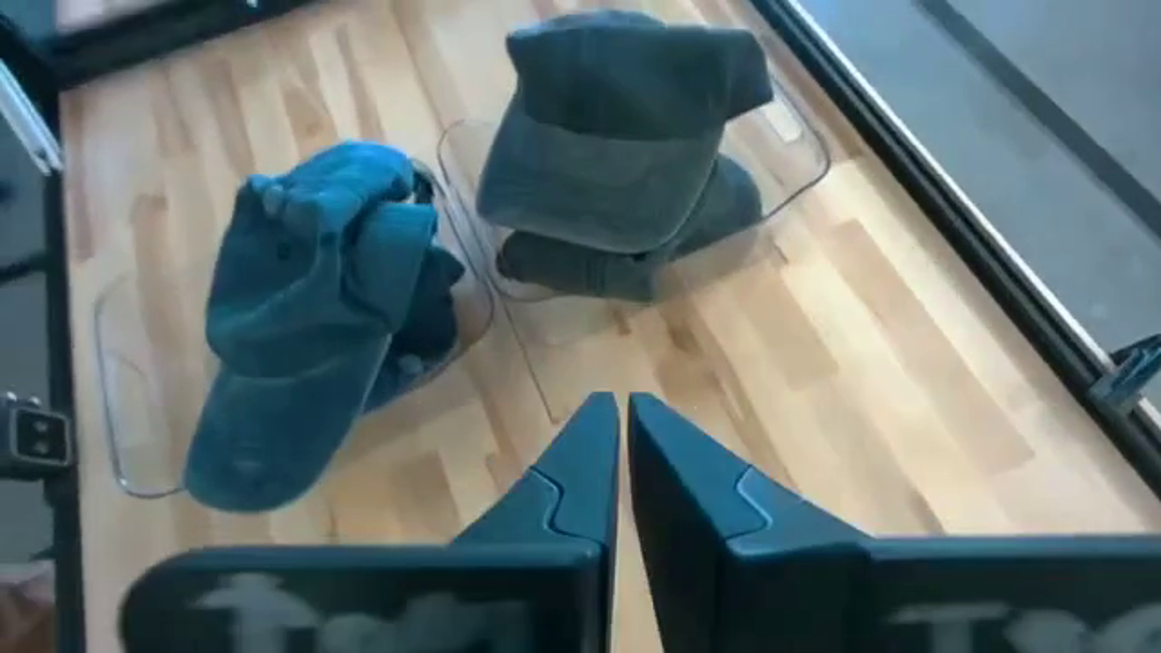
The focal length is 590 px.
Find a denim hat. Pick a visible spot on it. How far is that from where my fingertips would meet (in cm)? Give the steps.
Where the fingertips would meet: at (637, 429), depth ≈ 10.9 cm
Denim hat: at (329, 256), depth ≈ 31.1 cm
Forward = object depth - fingertip depth = 31.1 - 10.9 = 20.2 cm
Right of the fingertips ≈ -14.4 cm
Down from the fingertips ≈ -5.7 cm
Distance = √(forward² + right² + down²) = √(20.2² + (-14.4)² + (-5.7)²) = 25.5 cm
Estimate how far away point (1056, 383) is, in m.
0.43
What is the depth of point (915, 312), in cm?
46.3
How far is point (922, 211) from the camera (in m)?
0.50
